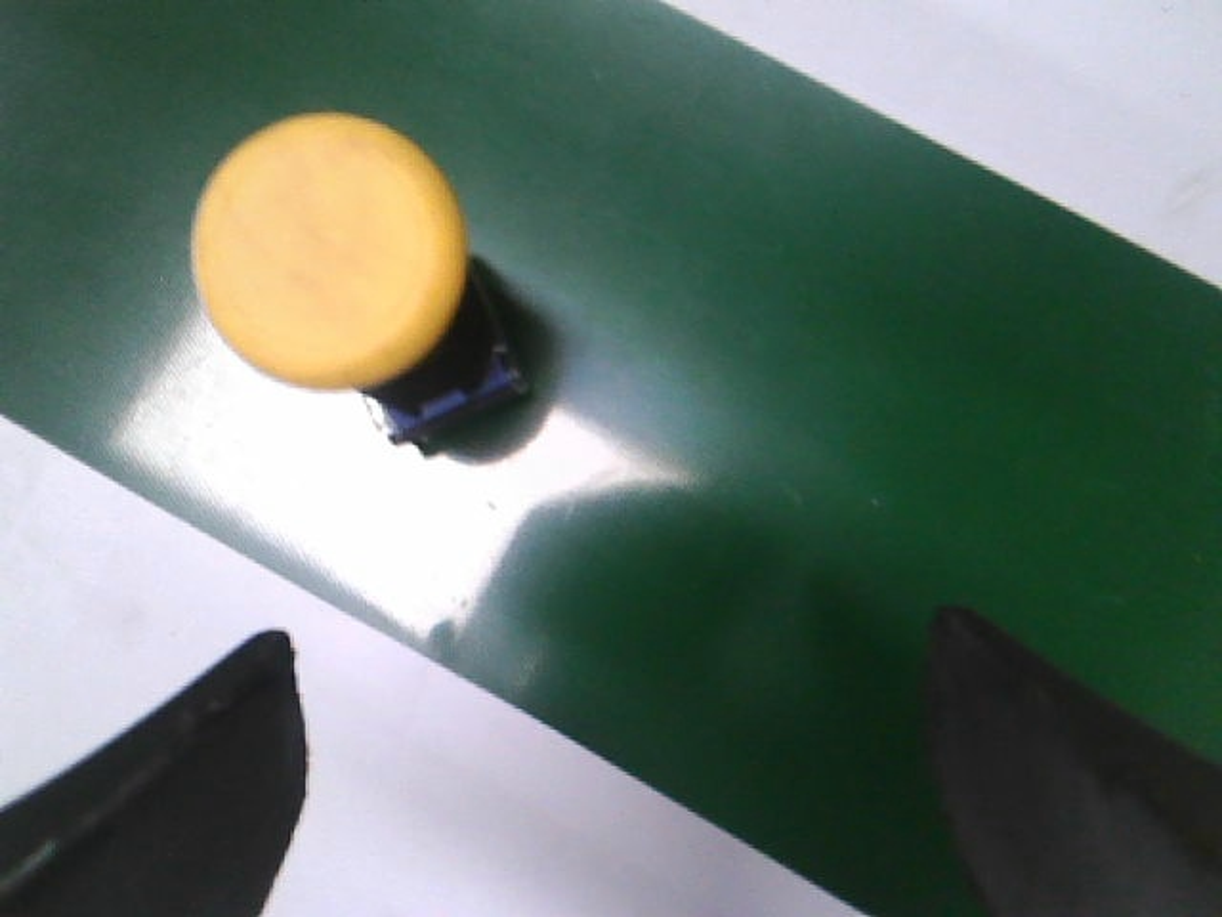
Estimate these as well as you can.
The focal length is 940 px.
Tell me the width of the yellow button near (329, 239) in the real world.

3.5 cm

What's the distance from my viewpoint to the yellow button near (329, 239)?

11.9 cm

